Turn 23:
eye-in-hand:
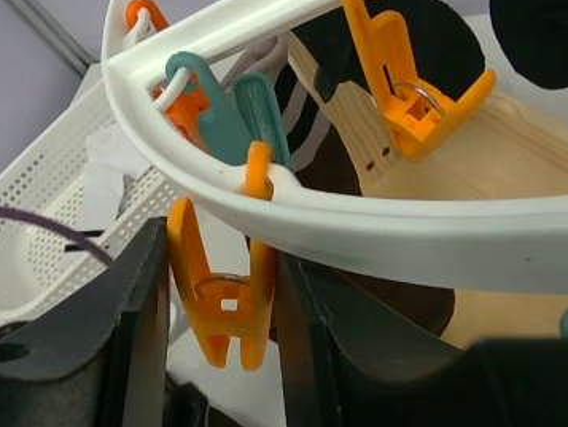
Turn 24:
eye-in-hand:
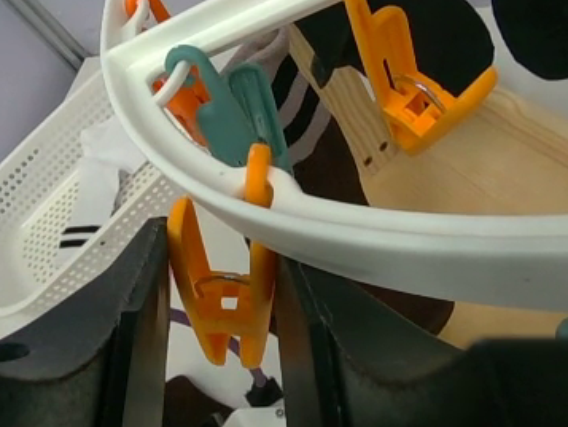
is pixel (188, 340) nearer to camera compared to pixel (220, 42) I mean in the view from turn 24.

No.

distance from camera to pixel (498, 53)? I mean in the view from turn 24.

Close to 0.67 m.

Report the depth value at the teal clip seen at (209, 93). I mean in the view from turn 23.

Around 0.16 m.

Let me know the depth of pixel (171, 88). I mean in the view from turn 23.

Estimated at 0.16 m.

